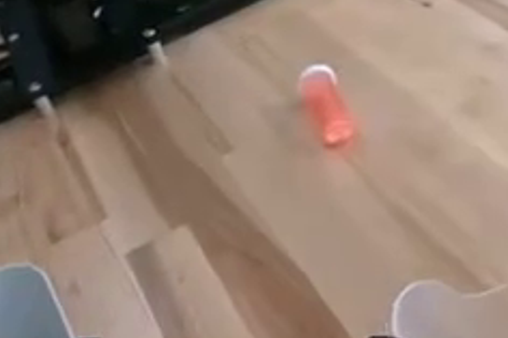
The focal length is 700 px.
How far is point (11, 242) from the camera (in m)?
0.49
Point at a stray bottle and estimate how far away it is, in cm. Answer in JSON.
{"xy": [328, 104], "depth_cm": 46.5}
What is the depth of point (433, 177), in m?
0.42
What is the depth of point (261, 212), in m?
0.44
